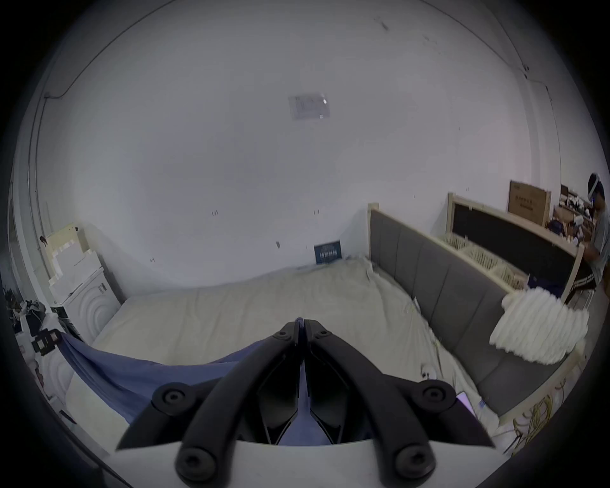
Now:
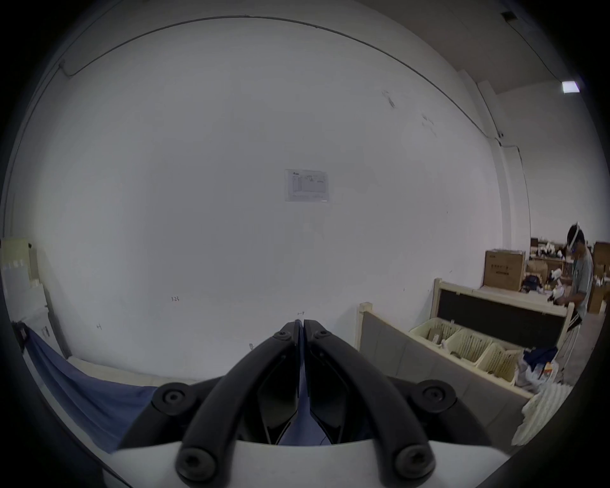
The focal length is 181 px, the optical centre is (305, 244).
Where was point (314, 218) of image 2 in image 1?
[319, 131]
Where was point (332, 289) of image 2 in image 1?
[342, 191]
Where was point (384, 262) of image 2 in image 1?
[391, 168]
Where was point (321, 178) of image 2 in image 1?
[321, 99]
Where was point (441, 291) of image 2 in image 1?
[455, 205]
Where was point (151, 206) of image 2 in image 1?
[185, 148]
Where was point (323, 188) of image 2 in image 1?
[324, 107]
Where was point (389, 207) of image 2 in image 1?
[391, 119]
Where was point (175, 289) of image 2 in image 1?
[214, 205]
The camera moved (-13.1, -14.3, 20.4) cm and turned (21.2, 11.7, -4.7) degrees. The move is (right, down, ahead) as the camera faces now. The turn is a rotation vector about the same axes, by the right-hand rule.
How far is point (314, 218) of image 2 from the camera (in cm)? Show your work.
Same point in image 1: (319, 131)
Lens distortion: too large to triangulate
Depth by eye ≈ 87.5 cm
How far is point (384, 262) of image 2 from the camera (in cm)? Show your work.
Same point in image 1: (391, 168)
Lens distortion: too large to triangulate
Depth by eye ≈ 103.0 cm
